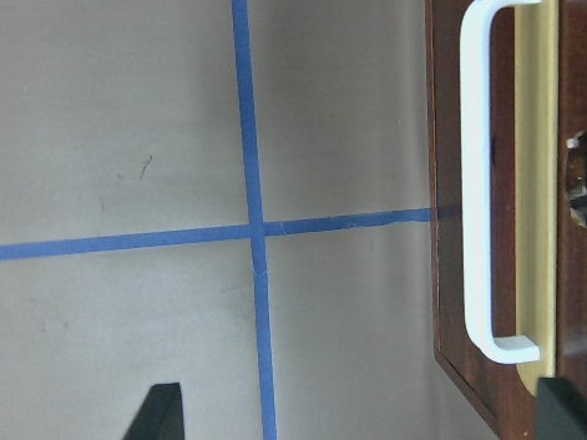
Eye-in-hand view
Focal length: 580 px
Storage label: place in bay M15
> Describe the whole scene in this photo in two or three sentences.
A plain grey surface is crossed by two blue lines that meet near the middle. On the right is a dark brown piece with a long white handle, a pale yellow strip and a shiny metal part at the edge. Dark gripper tips show at the bottom corners.
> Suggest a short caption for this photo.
White handle beside a marked grey surface
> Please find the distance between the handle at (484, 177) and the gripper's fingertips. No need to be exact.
about 0.13 meters
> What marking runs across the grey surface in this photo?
Crossing blue lines
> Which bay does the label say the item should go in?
M15
